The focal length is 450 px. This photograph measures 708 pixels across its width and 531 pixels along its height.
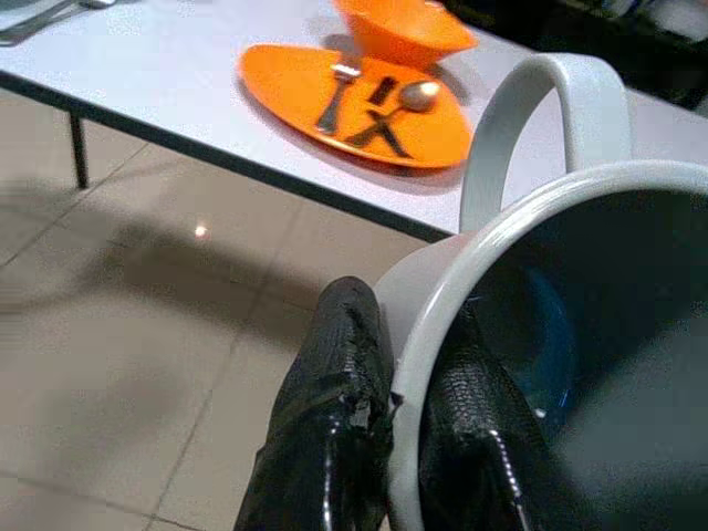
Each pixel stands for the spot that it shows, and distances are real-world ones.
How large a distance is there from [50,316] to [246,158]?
2.749 ft

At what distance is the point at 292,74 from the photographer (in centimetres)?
43.4

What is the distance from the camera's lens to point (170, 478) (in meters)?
0.801

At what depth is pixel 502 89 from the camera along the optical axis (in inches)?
4.56

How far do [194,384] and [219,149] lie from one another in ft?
2.358

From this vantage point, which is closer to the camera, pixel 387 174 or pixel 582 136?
pixel 582 136

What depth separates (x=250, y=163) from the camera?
318 millimetres

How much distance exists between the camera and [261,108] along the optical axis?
0.376m

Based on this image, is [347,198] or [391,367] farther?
[347,198]

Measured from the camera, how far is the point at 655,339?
116 millimetres

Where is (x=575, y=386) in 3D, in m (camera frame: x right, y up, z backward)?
(0.068, -0.038, -0.137)

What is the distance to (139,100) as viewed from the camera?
0.333 meters

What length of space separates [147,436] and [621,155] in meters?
0.930

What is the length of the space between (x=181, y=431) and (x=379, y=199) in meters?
0.725

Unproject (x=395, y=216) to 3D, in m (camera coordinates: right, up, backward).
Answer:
(0.030, 0.032, -0.324)

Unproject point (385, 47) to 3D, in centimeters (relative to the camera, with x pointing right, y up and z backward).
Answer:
(3.4, 23.6, -49.3)

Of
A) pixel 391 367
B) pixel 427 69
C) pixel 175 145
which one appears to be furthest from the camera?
pixel 427 69

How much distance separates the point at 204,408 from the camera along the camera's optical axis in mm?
887

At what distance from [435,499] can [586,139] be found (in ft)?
0.227

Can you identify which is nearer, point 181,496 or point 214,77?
point 214,77

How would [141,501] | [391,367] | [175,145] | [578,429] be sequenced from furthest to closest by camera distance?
1. [141,501]
2. [175,145]
3. [578,429]
4. [391,367]

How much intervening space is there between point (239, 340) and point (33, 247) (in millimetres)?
526

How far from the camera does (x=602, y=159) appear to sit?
83mm
